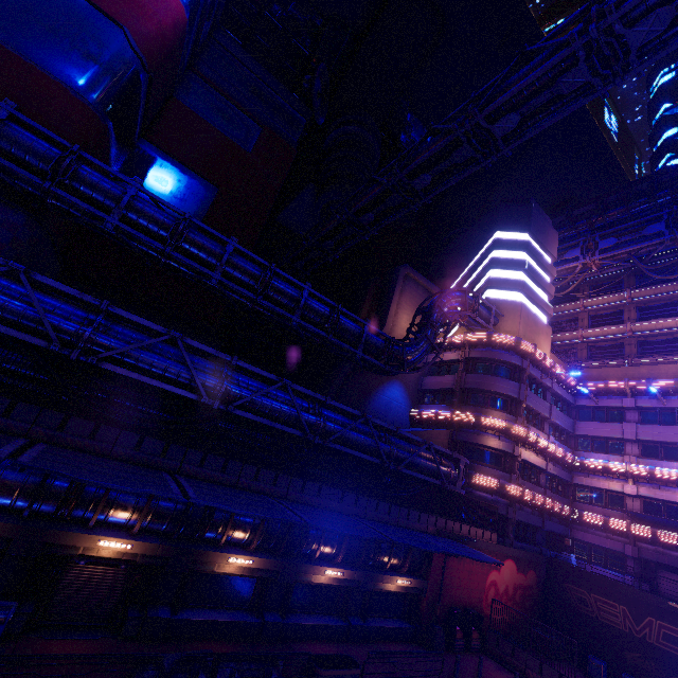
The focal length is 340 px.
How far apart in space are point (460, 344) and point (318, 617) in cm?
2492

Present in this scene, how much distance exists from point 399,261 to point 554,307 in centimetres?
2658

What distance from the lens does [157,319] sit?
2425cm

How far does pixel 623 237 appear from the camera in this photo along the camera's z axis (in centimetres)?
3988

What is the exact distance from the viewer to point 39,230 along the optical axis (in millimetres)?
15680

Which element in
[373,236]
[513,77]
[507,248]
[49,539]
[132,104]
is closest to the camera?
[49,539]

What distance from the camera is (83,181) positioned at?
15.3m

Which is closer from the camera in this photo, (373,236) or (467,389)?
(467,389)

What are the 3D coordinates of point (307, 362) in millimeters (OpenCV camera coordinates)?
(-3904, 2977, 42344)

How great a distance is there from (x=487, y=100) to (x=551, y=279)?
2931cm

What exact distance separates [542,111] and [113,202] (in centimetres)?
1989

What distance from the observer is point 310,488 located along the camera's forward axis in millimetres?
17078

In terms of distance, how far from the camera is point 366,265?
6294 cm

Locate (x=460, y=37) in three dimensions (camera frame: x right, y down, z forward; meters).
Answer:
(18.30, -45.48, 51.16)

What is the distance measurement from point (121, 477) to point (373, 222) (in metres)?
20.9

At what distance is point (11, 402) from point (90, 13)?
21.0 meters

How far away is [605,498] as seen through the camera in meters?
30.4

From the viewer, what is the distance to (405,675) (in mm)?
15562

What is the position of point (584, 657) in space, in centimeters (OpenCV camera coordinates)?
(1720, 2233, 2378)

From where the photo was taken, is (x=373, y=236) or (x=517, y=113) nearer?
(x=517, y=113)

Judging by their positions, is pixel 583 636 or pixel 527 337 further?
pixel 527 337

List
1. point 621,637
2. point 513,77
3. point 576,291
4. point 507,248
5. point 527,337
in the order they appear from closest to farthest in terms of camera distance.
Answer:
point 513,77 < point 621,637 < point 527,337 < point 507,248 < point 576,291

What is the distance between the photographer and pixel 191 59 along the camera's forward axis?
93.1 feet
